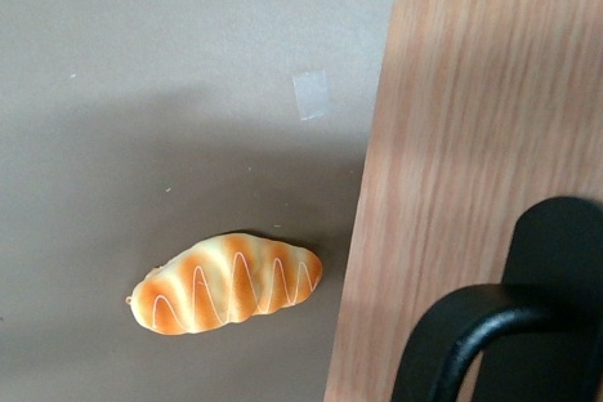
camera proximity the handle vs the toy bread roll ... The handle
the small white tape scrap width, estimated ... 2.5 cm
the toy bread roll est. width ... 6.0 cm
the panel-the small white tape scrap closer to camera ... The panel
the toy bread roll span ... 13.3 cm
